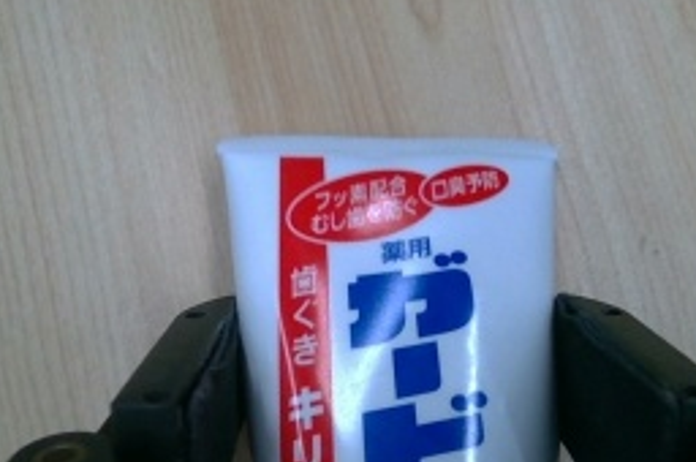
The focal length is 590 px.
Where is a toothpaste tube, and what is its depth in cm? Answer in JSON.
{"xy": [392, 240], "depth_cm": 9.5}
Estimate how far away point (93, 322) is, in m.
0.110
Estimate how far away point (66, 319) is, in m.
0.110
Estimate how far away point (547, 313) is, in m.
0.085
